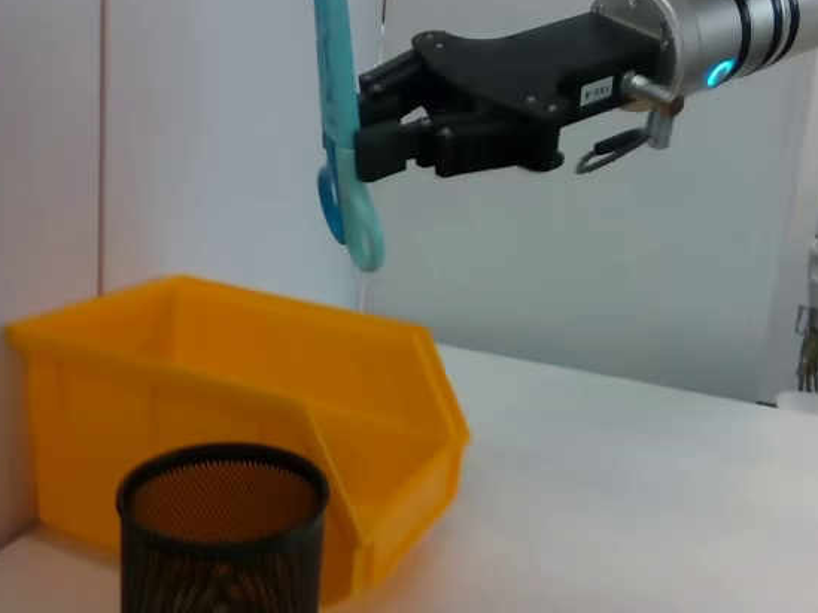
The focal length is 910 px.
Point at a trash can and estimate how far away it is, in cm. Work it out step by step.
Location: (358, 388)
Opposite edges: (25, 389), (457, 486)
Span in the image = √((457 - 25)² + (486 - 389)²) = 443 px
Real span ≈ 24.0 cm
Depth = focal length × real span / span in the image = 910 × 24.0 / 443 = 49.3 cm
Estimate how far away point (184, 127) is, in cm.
59.0
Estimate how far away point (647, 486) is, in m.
0.625
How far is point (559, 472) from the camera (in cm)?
63.5
